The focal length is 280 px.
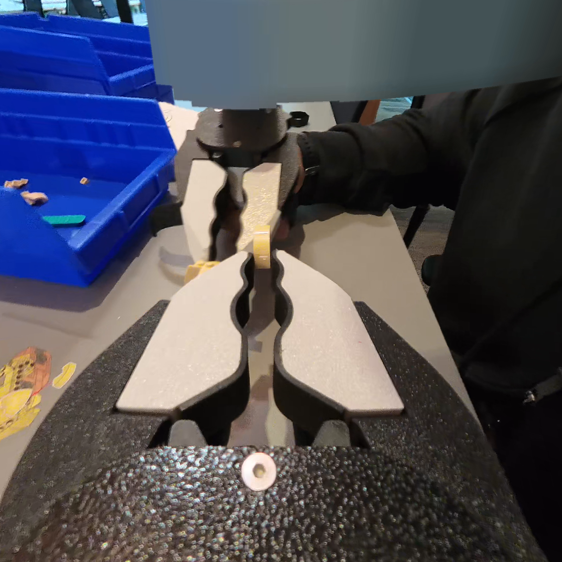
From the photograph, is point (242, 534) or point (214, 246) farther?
point (214, 246)

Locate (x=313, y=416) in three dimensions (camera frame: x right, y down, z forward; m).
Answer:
(0.007, 0.032, 0.069)

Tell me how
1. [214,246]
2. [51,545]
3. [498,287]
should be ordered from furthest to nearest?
[498,287] → [214,246] → [51,545]

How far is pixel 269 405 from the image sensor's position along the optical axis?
0.19 metres

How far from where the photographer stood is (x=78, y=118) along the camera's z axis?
32.5 centimetres

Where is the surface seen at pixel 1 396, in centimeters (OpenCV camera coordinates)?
(-18.2, 7.5, 17.3)

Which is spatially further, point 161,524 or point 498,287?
point 498,287

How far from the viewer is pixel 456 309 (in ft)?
0.89

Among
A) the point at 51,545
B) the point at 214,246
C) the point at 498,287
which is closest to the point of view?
the point at 51,545

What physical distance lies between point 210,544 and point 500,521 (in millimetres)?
47

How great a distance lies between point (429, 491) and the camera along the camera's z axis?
49 millimetres

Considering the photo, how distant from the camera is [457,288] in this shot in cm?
26.7

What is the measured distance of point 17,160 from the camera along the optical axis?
36.6 cm

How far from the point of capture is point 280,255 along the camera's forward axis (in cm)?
12.0

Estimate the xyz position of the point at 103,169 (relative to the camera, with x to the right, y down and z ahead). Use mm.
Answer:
(-240, -150, 364)

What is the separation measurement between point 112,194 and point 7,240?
0.17 metres

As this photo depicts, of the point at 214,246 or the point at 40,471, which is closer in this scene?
the point at 40,471

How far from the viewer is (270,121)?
8.64 inches

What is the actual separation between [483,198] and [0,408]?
15.10 inches

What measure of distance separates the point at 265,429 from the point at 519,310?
0.19 metres

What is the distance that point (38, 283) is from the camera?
0.799 feet

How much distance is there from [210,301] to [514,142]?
0.878 feet

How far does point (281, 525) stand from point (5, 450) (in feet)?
0.66
